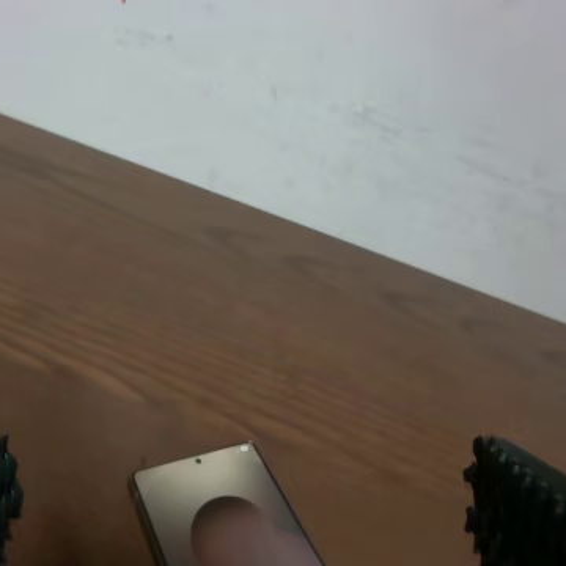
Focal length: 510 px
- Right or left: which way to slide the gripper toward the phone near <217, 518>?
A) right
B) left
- B
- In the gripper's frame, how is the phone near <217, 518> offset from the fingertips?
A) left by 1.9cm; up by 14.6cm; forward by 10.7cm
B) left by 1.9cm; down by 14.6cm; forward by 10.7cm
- B
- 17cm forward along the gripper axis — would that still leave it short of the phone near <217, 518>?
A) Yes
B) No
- B
